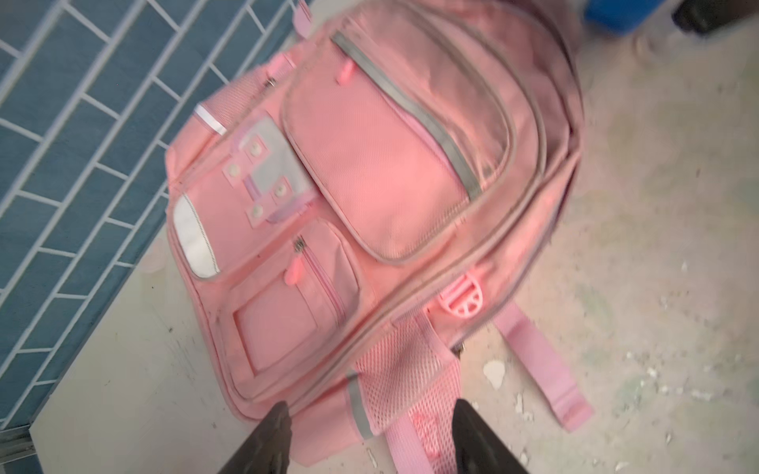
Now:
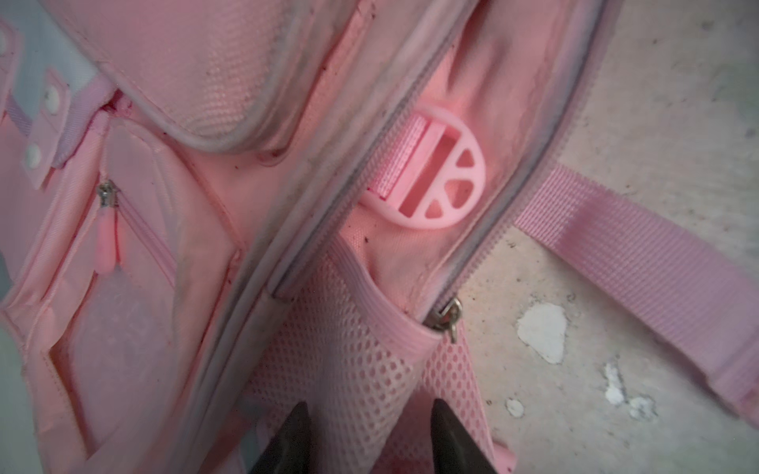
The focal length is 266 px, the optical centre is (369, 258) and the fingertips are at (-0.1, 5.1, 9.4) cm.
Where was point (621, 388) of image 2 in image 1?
[522, 406]
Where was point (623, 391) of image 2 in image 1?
[522, 407]
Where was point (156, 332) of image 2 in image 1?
[310, 321]
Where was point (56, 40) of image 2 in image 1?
[292, 164]
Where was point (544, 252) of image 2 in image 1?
[501, 337]
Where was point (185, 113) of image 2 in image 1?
[372, 242]
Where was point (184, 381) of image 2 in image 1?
[331, 351]
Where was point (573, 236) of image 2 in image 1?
[513, 333]
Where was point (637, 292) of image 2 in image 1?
[534, 365]
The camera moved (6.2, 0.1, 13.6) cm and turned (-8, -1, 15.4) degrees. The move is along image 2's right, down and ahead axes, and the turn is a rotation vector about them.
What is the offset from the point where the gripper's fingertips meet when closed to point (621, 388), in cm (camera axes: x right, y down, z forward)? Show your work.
Match in image 1: (522, 406)
Lens distortion: small
Corrected for the turn = (522, 406) rotated by (8, 1, -15.4) degrees = (547, 319)
Parallax in x = 547 - 621 = -74 px
Pixels from centre = 547 - 369 = 178 px
Depth = (focal length * move right - pixels from centre * move ahead) / parallax = (266 * 6.2 - 178 * 13.6) / (-74) = (1649.2 - 2420.8) / (-74) = -771.6 / (-74) = 10.4 cm
Right of the camera: about 9.9 cm
Down from the camera: about 4.7 cm
Offset = (right, down, depth) - fingertips = (9.9, 4.7, 10.4) - (-0.1, 5.1, 9.4) = (10.0, -0.4, 1.0) cm
Between the fingers? no
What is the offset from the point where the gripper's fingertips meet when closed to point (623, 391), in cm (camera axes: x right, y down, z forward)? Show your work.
Match in image 1: (522, 407)
Lens distortion: small
Corrected for the turn = (522, 407) rotated by (8, 1, -15.4) degrees = (548, 320)
Parallax in x = 548 - 623 = -75 px
Pixels from centre = 548 - 369 = 179 px
Depth = (focal length * move right - pixels from centre * move ahead) / parallax = (266 * 6.2 - 179 * 13.6) / (-75) = (1649.2 - 2434.4) / (-75) = -785.2 / (-75) = 10.5 cm
Right of the camera: about 10.1 cm
Down from the camera: about 4.8 cm
Offset = (right, down, depth) - fingertips = (10.1, 4.8, 10.5) - (-0.1, 5.1, 9.4) = (10.2, -0.3, 1.1) cm
Between the fingers? no
